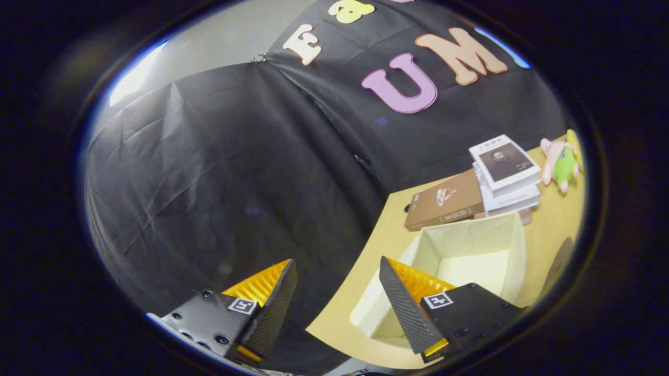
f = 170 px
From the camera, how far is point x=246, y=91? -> 61.6 cm
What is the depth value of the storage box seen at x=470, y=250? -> 26.8 cm
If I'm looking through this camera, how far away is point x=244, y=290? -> 7.9 cm
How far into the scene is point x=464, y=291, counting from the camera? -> 6.2 cm
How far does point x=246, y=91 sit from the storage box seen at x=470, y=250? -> 111.1 cm
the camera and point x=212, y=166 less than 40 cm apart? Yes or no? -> No
